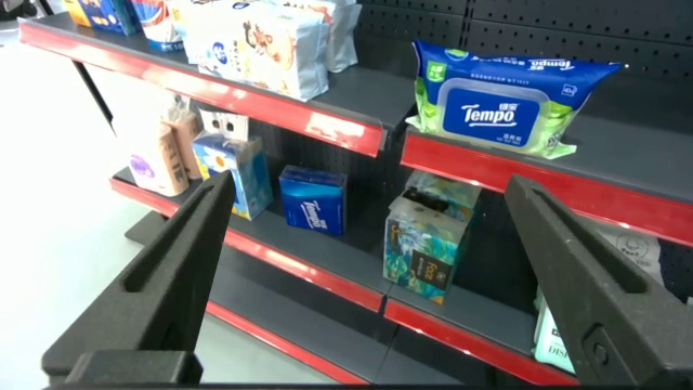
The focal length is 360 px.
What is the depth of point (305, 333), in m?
1.147
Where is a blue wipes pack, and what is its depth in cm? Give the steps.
Position in the image: (509, 98)
Edges: (509, 150), (520, 56)
Size in the image = √((520 − 509)² + (150 − 56)²) = 95 px
Real size ≈ 10.2 cm
Depth = focal length × real size ÷ size in the image = 360 × 10.2 ÷ 95 = 38.7 cm
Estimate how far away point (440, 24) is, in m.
0.662
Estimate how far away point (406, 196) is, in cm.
67.7
